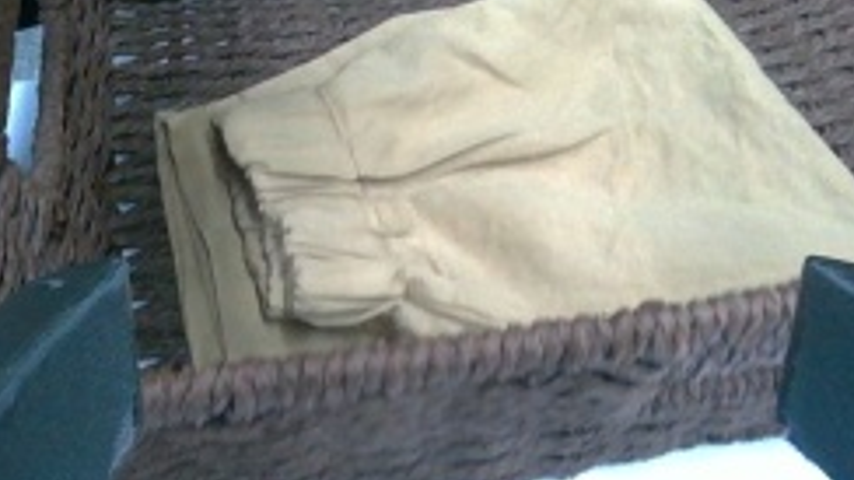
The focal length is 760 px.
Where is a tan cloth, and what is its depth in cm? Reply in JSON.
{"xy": [540, 155], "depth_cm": 27.6}
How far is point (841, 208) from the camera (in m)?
0.25
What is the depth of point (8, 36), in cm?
21.9
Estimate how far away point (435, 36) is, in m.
0.29
